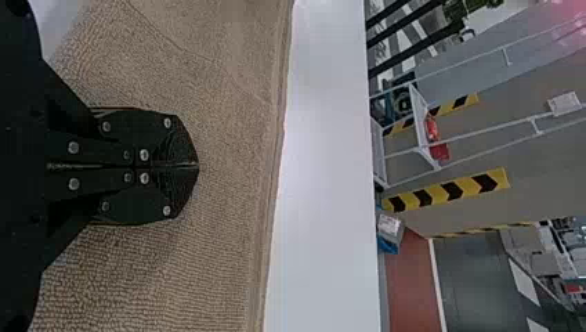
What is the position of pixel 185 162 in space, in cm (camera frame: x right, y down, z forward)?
(-6.9, -0.1, 18.6)

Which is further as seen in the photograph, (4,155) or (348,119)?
(348,119)

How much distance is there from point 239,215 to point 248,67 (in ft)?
0.458

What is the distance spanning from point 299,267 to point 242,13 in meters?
0.249

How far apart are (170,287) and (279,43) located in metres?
0.259

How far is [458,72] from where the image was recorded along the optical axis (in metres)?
2.227

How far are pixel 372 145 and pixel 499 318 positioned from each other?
3.289 metres

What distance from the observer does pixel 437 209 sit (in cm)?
209.7

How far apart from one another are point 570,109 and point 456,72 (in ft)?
2.770

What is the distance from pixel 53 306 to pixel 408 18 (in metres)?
2.448

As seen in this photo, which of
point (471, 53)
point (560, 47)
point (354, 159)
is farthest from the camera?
point (471, 53)

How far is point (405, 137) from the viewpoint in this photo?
2.298 m

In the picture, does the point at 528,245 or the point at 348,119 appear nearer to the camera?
the point at 348,119

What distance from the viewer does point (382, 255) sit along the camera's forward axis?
2007 mm

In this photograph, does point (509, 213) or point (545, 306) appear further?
point (545, 306)

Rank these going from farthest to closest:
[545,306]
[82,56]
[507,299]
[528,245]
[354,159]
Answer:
[545,306] > [528,245] > [507,299] > [354,159] > [82,56]

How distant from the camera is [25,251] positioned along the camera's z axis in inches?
4.00

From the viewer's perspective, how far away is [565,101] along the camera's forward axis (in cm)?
162.8

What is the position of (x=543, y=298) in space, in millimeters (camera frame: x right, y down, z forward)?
(5690, 3080, 6877)

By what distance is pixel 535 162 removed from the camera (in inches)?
64.68

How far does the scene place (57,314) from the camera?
138 mm

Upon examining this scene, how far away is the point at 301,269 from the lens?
26.2 centimetres

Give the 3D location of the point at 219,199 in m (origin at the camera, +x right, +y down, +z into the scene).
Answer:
(-0.057, 0.026, 0.220)
